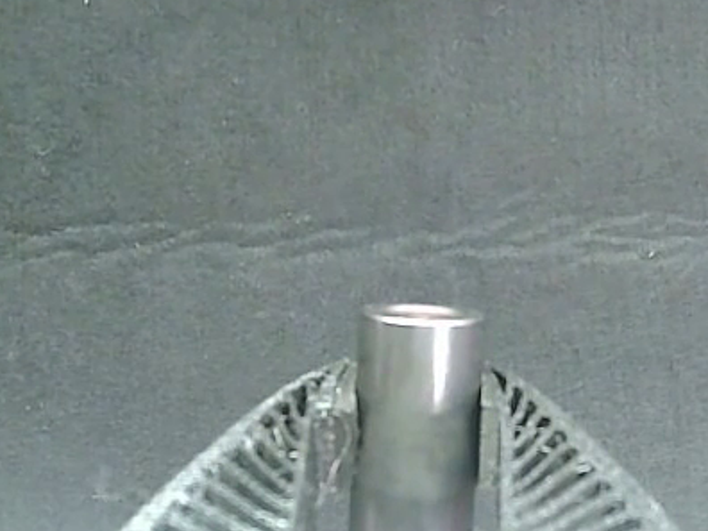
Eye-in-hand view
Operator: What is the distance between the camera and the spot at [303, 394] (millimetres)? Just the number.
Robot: 126
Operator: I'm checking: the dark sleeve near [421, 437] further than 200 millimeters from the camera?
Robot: No.
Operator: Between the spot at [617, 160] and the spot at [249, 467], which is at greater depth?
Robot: spot at [617, 160]
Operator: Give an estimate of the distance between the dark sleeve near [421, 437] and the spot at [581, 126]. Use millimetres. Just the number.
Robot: 197
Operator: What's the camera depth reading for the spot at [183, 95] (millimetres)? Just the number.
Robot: 286
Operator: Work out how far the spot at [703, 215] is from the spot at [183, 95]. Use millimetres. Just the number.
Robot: 192
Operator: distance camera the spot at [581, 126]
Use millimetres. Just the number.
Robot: 290
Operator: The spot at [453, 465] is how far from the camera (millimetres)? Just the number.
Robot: 125
